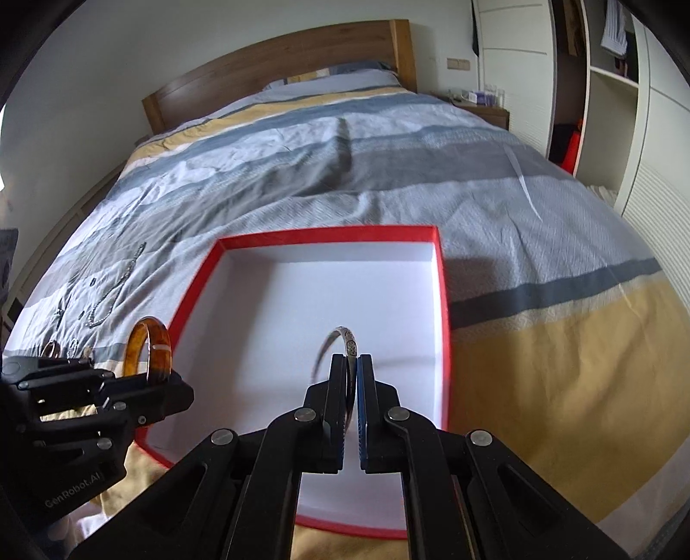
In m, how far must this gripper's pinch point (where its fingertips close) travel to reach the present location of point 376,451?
0.064

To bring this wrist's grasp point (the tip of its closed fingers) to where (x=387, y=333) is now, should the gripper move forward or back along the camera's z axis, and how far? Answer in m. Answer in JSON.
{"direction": "forward", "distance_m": 0.059}

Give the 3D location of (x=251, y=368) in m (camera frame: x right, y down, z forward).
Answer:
(-0.077, 0.057, 0.189)

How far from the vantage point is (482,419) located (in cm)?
13.4

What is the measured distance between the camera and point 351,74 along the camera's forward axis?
42.24 inches

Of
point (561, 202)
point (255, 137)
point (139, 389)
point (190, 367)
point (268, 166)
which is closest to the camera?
point (139, 389)

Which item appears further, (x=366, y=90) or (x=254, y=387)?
(x=366, y=90)

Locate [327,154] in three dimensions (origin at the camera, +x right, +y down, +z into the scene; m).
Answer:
(-0.042, -0.243, 0.416)

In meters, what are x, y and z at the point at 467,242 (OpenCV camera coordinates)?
(0.107, -0.048, 0.226)

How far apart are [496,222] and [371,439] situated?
0.247m

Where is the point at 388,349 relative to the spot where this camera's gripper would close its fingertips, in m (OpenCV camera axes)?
(0.025, 0.002, 0.051)

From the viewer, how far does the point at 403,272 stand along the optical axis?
0.716 ft

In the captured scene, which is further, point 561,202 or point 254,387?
point 561,202

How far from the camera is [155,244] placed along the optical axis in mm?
351

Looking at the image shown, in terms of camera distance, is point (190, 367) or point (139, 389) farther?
point (190, 367)

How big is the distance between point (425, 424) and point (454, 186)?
29.8 centimetres

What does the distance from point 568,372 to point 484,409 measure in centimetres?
7.2

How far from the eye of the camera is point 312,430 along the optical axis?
0.073 metres

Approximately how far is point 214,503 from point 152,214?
2.047ft

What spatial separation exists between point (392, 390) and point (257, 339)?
14.3 centimetres

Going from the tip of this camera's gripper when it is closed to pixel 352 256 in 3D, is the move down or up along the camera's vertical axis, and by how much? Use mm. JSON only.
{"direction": "up", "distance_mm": 69}

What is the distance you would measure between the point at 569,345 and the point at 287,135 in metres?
0.721

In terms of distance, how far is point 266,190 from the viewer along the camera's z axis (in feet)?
1.209

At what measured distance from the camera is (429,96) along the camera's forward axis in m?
0.793

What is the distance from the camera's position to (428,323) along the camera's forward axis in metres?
0.185

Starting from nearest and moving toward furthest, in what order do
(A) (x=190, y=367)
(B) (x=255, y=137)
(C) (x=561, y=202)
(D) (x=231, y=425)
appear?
(D) (x=231, y=425)
(A) (x=190, y=367)
(C) (x=561, y=202)
(B) (x=255, y=137)

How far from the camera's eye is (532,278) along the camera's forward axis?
18.5cm
